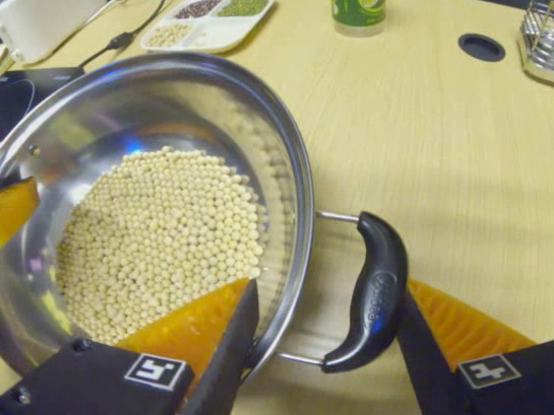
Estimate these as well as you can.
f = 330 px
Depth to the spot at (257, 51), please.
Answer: Looks like 32.1 cm.
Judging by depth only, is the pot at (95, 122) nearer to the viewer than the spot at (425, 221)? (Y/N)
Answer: N
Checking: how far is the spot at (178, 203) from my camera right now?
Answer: Roughly 24.0 cm.
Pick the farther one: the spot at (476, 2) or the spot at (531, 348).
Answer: The spot at (476, 2) is further away.
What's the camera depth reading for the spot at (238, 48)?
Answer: Its depth is about 33.0 cm.
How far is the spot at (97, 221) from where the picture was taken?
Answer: Roughly 24.3 cm from the viewpoint.
